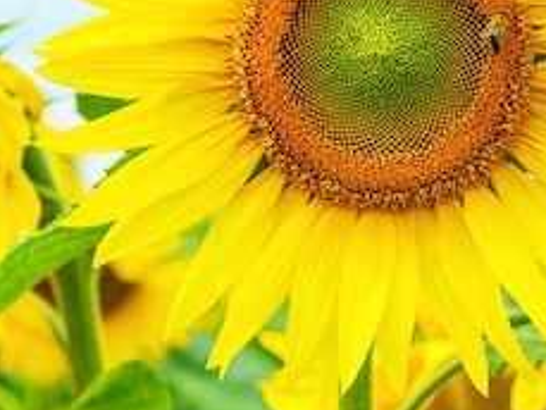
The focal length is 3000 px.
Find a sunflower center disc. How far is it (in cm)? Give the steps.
Location: (382, 65)
Endpoints: (242, 17), (520, 115)
Apparent size = √((520 - 242)² + (115 - 17)²) = 295 px
Actual size ≈ 10.3 cm
Distance = focal length · actual size / apparent size = 3000 · 10.3 / 295 = 104.7 cm
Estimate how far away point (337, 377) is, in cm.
103.6
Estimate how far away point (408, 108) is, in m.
1.052
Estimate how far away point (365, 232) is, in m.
1.045
